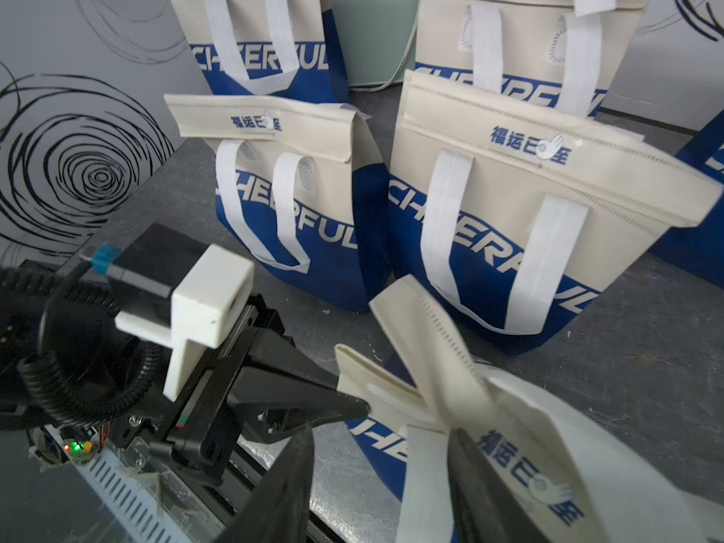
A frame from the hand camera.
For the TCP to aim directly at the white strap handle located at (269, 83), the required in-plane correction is 14.1 cm left and 11.3 cm up.
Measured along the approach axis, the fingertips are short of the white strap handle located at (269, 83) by 37.1 cm.
